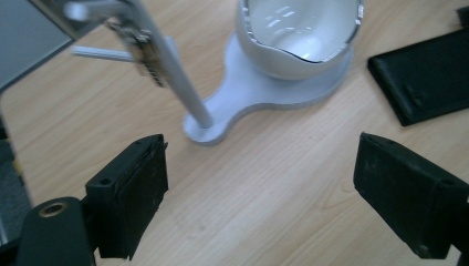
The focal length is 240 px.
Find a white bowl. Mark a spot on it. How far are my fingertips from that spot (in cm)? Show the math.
Where the fingertips would meet: at (256, 146), depth ≈ 11.2 cm
White bowl: at (296, 33), depth ≈ 31.9 cm
Ahead = object depth - fingertip depth = 31.9 - 11.2 = 20.7 cm
Right of the fingertips ≈ 7.4 cm
Down from the fingertips ≈ -13.9 cm
Distance = √(ahead² + right² + down²) = √(20.7² + 7.4² + (-13.9)²) = 26.0 cm
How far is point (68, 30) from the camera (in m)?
1.163
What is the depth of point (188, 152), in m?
0.300
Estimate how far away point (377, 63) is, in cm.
28.5
